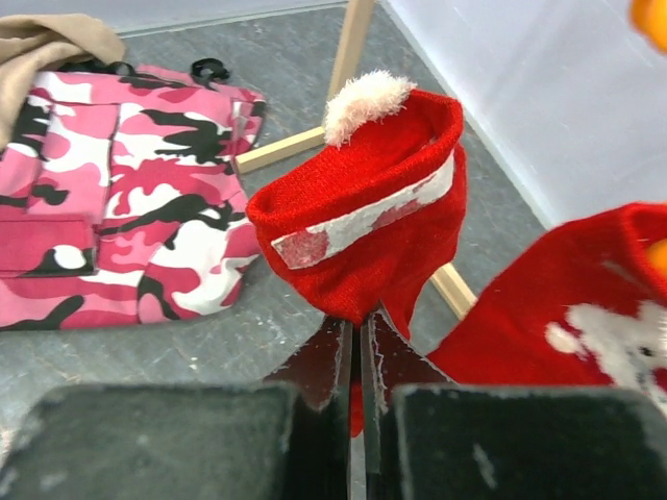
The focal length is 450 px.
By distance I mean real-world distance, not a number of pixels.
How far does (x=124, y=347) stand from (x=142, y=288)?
6.2 cm

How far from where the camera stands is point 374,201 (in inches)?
4.08

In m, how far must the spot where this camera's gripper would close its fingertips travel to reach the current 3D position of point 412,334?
0.381

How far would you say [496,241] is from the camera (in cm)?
59.4

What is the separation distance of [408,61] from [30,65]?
0.512 meters

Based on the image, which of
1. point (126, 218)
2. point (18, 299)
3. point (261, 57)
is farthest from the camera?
point (261, 57)

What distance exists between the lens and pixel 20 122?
1.592 feet

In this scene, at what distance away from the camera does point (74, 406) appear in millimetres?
34

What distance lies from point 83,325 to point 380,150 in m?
0.422

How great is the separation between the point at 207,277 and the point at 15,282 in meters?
0.173

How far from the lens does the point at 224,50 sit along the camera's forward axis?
0.664 m

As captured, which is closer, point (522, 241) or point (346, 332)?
point (346, 332)

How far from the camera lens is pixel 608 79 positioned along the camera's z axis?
0.502 meters

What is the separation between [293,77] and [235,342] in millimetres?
398

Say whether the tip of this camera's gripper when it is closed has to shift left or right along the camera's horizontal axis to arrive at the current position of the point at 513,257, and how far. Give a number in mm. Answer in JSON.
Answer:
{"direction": "right", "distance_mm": 232}

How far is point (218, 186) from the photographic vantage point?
530 millimetres

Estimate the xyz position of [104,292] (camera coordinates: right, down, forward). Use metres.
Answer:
(-0.221, 0.041, 0.452)

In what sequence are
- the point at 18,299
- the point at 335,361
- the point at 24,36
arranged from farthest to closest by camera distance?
1. the point at 24,36
2. the point at 18,299
3. the point at 335,361

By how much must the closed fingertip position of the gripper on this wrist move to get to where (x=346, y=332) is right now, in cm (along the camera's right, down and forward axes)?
(-0.5, 0.3, -4.1)

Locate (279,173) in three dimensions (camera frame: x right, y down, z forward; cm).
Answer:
(-6.7, -9.8, 58.3)

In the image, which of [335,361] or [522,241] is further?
[522,241]

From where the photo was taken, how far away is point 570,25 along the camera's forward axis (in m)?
0.522

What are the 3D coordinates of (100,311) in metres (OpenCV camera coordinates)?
(-0.222, 0.060, 0.445)

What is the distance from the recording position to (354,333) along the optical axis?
111 mm

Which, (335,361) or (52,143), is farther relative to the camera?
(52,143)

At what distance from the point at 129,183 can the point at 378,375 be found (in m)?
0.481

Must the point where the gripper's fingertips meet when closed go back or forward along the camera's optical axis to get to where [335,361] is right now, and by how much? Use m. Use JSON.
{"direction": "back", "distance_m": 0.061}
